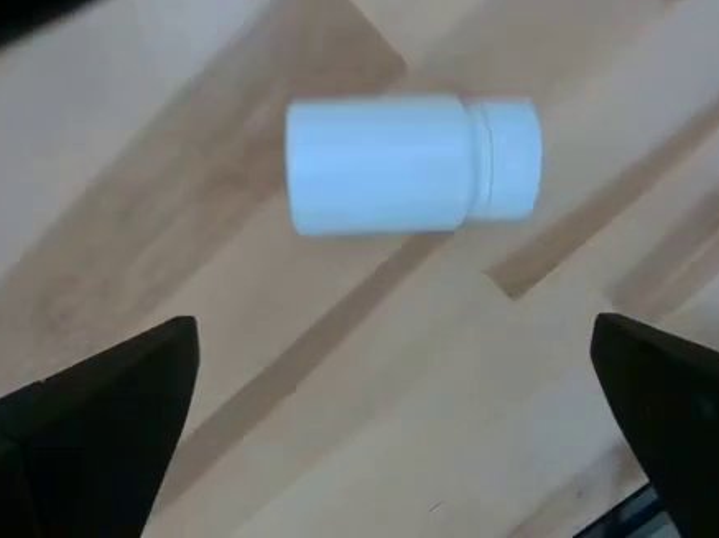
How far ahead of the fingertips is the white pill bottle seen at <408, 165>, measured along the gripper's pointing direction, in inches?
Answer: 2.0
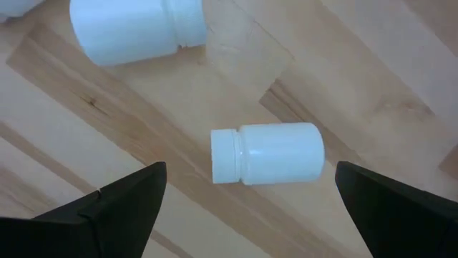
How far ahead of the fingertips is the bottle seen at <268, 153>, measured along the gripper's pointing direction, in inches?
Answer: 1.2
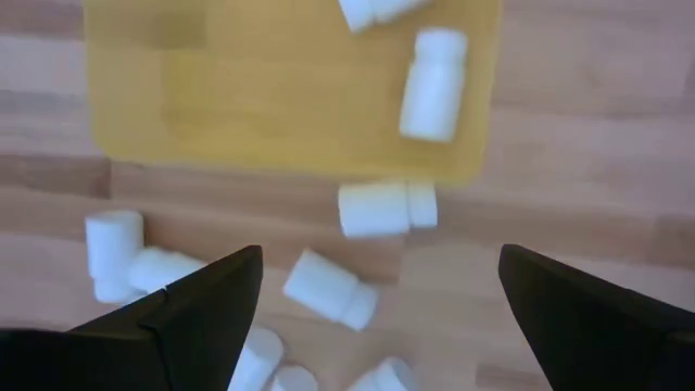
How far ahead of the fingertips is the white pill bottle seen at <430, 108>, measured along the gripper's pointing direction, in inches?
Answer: 5.7
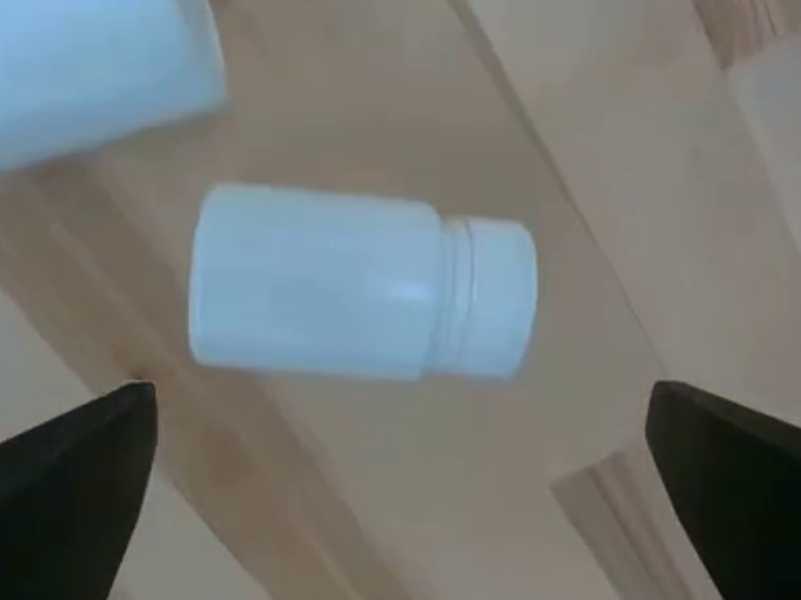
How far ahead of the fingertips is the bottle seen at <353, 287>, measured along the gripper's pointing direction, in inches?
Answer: 1.2
